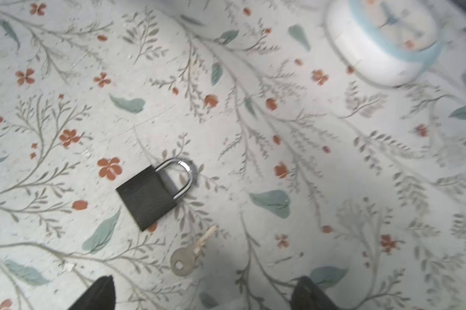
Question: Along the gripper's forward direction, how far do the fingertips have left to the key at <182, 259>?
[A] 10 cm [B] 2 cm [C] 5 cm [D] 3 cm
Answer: [C] 5 cm

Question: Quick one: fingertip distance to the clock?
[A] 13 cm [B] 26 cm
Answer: [B] 26 cm

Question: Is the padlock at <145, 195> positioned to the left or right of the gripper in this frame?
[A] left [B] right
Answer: [A] left

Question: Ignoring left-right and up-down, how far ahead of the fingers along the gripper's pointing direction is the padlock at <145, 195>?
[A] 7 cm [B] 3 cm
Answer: [A] 7 cm

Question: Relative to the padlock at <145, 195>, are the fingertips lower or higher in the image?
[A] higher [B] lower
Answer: [B] lower

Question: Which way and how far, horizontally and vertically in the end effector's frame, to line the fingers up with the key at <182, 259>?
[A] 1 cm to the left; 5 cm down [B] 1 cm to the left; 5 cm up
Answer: [A] 1 cm to the left; 5 cm down

